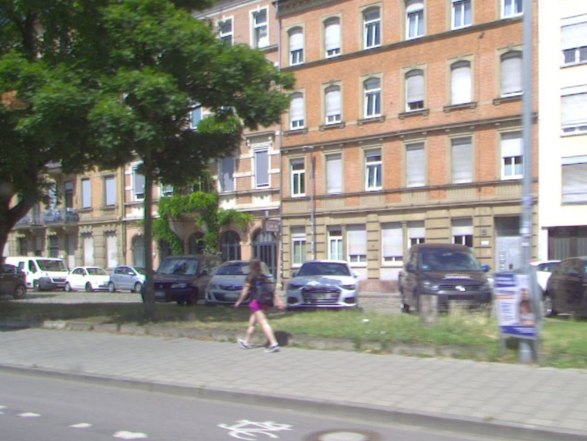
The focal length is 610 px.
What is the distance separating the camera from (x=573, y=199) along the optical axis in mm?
23816

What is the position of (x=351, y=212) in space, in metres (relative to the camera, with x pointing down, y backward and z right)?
(-0.40, -30.43, 2.95)

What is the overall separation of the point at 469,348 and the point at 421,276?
4.94 meters

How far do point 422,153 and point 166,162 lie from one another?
1546 cm

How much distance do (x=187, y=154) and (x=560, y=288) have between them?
9183 mm

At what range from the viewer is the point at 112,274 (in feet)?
140

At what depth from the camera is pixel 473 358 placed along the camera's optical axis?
858cm

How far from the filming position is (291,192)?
3323cm

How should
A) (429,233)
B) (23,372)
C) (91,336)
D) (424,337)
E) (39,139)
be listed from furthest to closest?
(429,233)
(39,139)
(91,336)
(23,372)
(424,337)

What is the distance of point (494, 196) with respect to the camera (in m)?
25.9

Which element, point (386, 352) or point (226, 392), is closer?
point (226, 392)

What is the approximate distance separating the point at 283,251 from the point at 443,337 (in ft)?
78.9

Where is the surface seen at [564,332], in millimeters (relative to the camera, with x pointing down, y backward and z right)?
(1869, -9998, 4741)

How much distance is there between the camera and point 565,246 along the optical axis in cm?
2411

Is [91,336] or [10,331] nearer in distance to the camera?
[91,336]

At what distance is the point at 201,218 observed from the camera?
118 ft

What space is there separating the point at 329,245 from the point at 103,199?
18562mm

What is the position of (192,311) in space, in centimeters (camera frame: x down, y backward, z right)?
(236, -1671, -268)

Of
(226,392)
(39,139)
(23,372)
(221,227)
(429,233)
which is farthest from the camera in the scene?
(221,227)

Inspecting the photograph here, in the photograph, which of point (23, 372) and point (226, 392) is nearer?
point (226, 392)

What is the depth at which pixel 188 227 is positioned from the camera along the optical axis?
3791 centimetres

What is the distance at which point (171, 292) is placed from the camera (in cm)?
1958

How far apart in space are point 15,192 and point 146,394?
13214 mm
